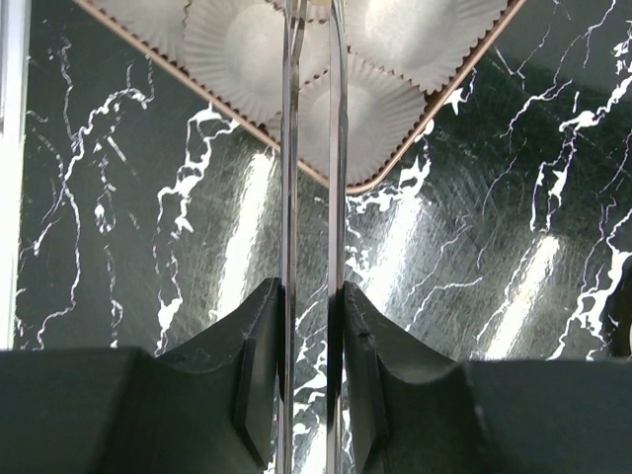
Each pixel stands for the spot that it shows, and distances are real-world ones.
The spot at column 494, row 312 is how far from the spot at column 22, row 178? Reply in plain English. The vector from the spot at column 22, row 178 to the spot at column 494, row 312 has a length of 13.1 inches.
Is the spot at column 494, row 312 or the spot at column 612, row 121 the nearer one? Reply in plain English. For the spot at column 494, row 312 versus the spot at column 612, row 121, closer to the camera is the spot at column 612, row 121.
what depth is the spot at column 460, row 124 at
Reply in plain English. The estimated depth of the spot at column 460, row 124 from the camera is 9.1 inches.
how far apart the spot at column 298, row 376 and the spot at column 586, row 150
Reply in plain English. A straight line from the spot at column 298, row 376 to the spot at column 586, row 150 would be 9.6 inches long.
